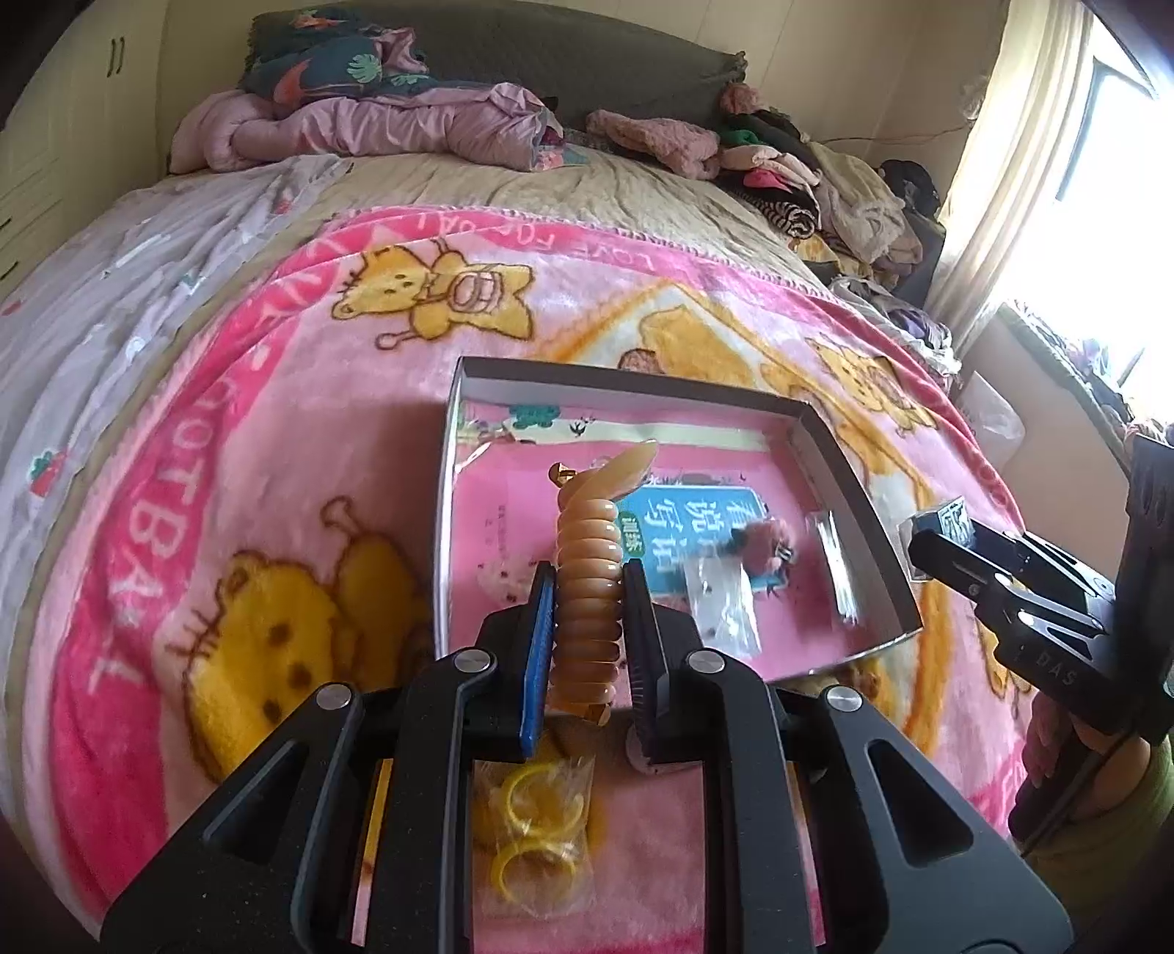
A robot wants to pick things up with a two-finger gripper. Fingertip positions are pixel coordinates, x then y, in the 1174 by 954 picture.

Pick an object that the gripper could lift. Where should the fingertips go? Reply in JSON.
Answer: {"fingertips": [[792, 575], [851, 578]]}

